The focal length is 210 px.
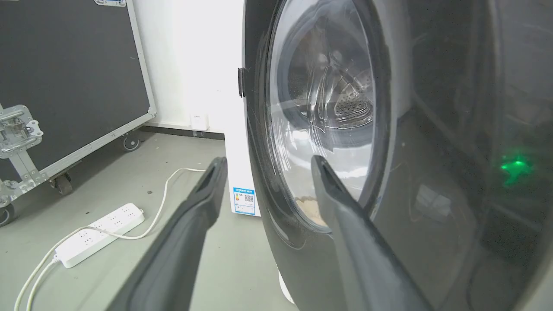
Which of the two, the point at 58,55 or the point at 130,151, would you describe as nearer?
the point at 58,55

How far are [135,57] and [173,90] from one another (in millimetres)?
230

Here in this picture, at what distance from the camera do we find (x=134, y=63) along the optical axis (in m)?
0.966

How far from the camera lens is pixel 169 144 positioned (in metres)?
1.200

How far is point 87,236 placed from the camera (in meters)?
0.624

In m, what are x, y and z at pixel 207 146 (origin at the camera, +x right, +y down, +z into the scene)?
(-0.376, -0.021, 1.187)

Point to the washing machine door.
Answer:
[328,129]

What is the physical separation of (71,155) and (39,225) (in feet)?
0.855

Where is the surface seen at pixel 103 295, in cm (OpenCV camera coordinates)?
(-43.4, 37.1, 50.9)

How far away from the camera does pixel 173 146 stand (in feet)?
3.851

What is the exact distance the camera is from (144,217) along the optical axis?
73.7cm

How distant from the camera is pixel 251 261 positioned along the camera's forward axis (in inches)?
23.58

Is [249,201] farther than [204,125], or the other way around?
[204,125]

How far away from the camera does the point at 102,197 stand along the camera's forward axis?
2.684 ft

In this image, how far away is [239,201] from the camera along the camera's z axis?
0.684 meters

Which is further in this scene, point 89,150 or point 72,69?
point 89,150

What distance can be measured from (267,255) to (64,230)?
69.0 cm

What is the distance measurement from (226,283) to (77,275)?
0.416 metres
